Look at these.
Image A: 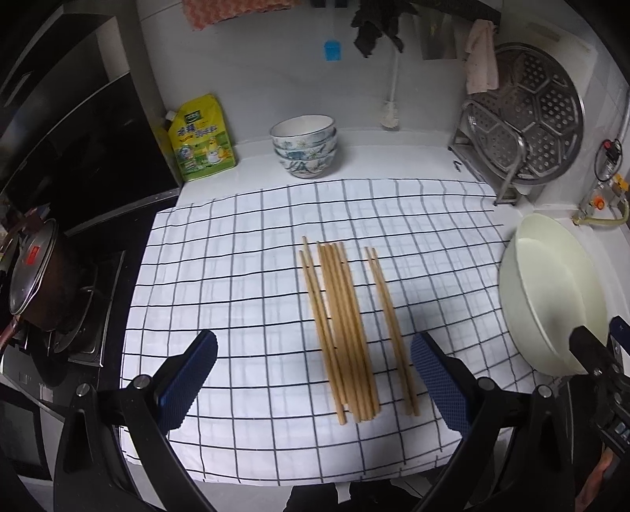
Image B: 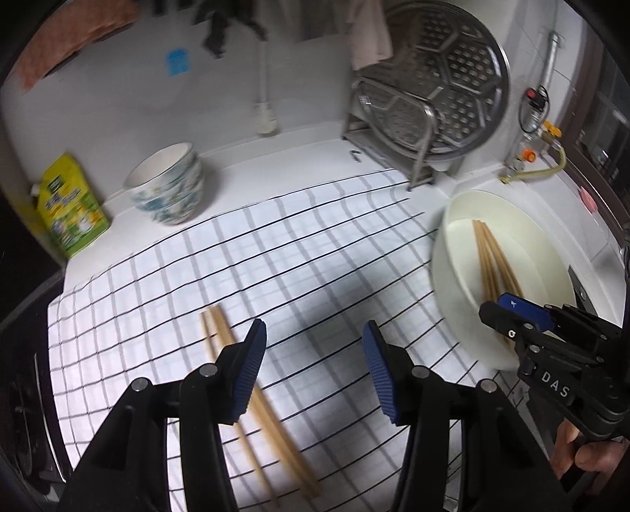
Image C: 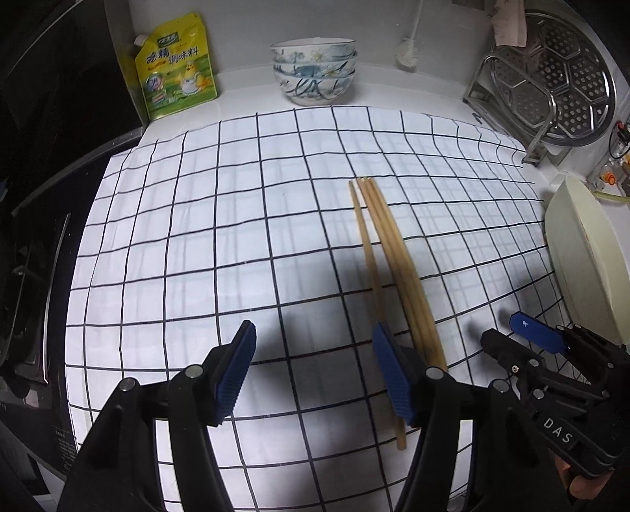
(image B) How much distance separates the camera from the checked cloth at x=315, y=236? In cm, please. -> roughly 33.4 cm
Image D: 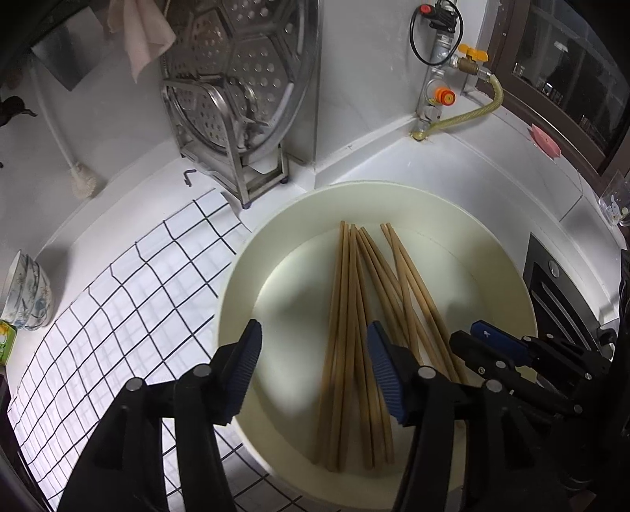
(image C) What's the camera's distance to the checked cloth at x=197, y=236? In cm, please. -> roughly 19.2 cm
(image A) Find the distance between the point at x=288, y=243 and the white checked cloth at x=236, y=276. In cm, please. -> roughly 8.9 cm
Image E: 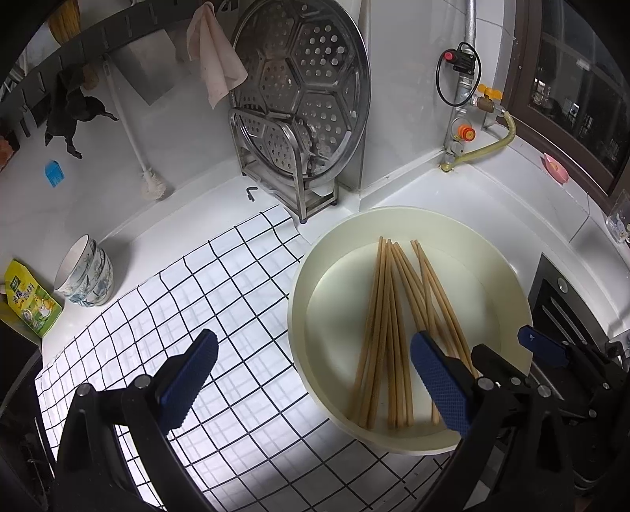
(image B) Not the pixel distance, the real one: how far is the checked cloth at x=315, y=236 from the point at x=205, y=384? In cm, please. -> roughly 28.1 cm
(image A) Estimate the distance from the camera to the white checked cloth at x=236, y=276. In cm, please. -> roughly 33.0 cm
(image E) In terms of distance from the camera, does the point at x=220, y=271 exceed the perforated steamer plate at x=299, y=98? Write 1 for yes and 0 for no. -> 1
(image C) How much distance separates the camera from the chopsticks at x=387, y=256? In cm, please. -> roughly 19.2 cm
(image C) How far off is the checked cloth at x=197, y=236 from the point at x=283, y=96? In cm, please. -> roughly 27.0 cm
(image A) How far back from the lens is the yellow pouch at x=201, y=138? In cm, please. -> roughly 41.1 cm
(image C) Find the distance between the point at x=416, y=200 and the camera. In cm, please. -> roughly 22.6 cm
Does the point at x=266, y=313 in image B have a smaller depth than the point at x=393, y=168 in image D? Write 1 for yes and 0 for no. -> 1
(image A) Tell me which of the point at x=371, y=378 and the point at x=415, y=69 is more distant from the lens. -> the point at x=415, y=69
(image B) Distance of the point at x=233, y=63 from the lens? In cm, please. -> roughly 27.3 cm
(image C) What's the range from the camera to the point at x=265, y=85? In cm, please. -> roughly 32.9 cm
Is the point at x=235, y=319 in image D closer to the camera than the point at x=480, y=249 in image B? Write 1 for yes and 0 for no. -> 1
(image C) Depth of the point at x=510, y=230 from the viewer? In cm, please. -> roughly 22.3 cm
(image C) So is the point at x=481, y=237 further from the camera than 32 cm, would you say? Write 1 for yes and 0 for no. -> 0
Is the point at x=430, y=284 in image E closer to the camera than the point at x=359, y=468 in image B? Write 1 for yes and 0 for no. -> 0
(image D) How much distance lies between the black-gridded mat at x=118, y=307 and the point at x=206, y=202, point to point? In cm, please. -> roughly 17.6 cm
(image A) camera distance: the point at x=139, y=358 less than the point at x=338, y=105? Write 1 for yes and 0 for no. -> 1
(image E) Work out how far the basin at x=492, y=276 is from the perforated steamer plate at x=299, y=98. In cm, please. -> roughly 34.6 cm
